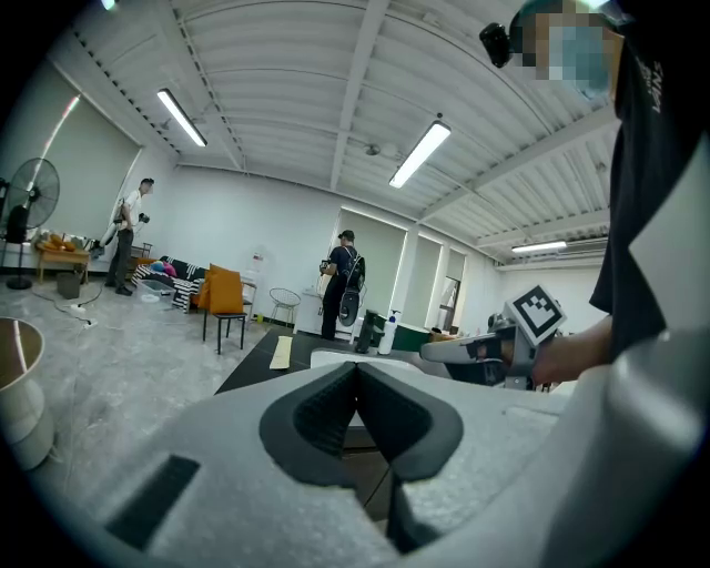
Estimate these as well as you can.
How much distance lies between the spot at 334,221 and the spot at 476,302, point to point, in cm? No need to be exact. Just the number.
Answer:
416
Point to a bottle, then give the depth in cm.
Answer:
389,333, 72 centimetres
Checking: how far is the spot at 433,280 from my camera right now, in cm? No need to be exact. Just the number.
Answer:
389
